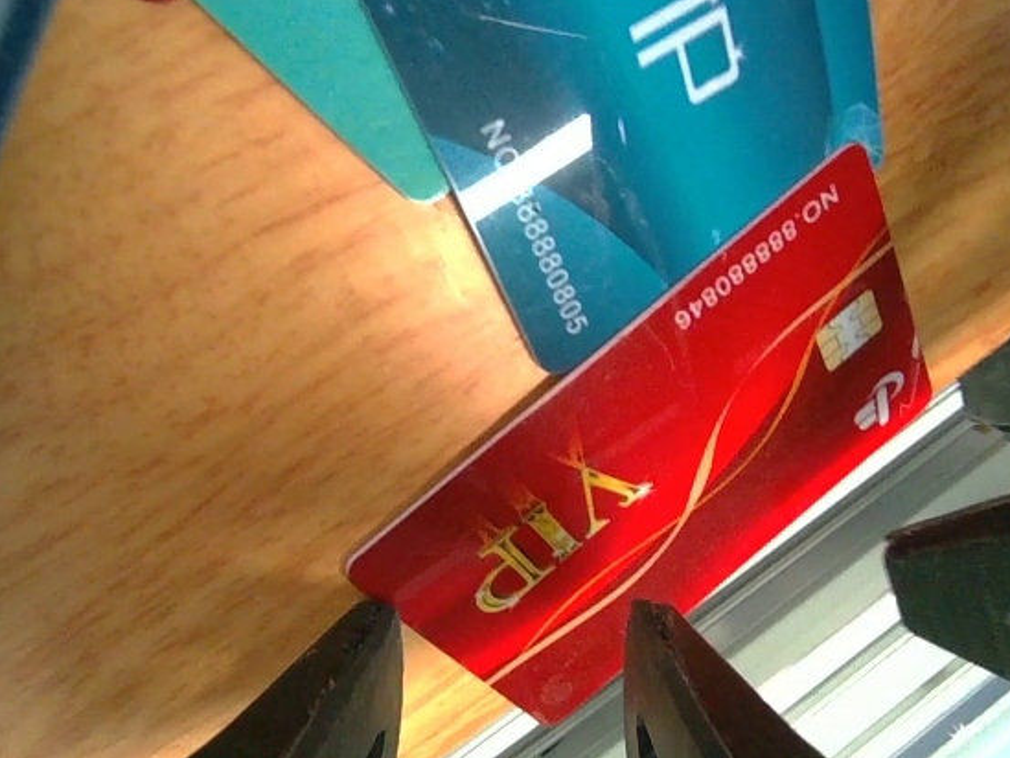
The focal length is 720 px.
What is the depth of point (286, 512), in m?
0.083
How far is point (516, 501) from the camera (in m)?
0.095
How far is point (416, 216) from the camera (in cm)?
7.5
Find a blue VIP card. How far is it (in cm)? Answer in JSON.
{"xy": [617, 105], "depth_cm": 7.6}
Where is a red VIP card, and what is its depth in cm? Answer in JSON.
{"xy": [637, 484], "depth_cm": 10.2}
